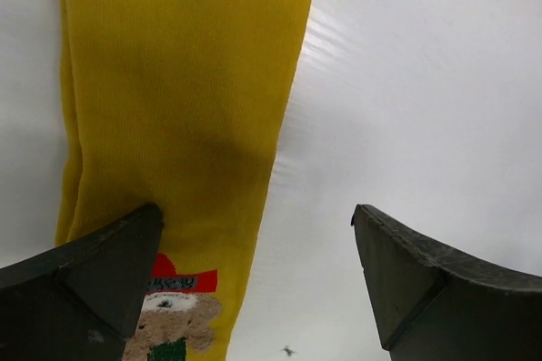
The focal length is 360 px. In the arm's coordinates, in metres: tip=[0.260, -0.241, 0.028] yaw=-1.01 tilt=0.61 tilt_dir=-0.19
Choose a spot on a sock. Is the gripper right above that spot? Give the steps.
Sock: pixel (183, 40)
Going straight down, the gripper lands at: (244, 198)
Gap right in the picture ≈ -0.021 m
Gap up in the picture ≈ 0.069 m
Picture right, in the arm's axes = (cos(yaw), sin(yaw)) = (cos(-1.01), sin(-1.01)) = (0.532, -0.847)
Picture up, in the arm's axes = (-sin(yaw), cos(yaw)) = (0.847, 0.532)
Move = gap right × picture right + gap up × picture up = -0.021 × (0.532, -0.847) + 0.069 × (0.847, 0.532) = (0.047, 0.054) m
Target = tip + move = (0.260, -0.241) + (0.047, 0.054) = (0.307, -0.187) m
Length of the move = √(0.047² + 0.054²) = 0.072 m
Lined up (within 0.02 m)? 0.072 ≥ 0.02, so no
